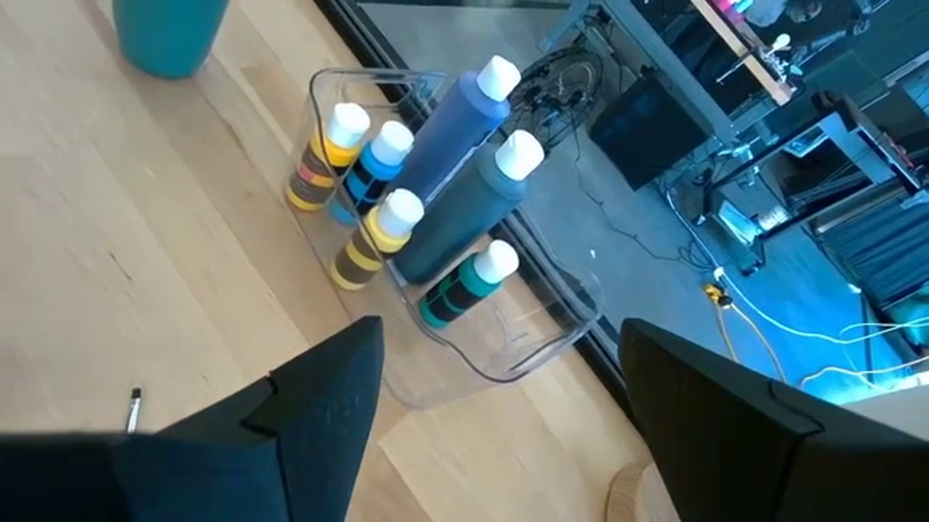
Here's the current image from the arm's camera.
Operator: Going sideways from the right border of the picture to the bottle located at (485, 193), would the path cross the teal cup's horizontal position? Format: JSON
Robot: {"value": "no"}
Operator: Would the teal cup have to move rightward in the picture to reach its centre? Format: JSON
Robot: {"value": "yes"}
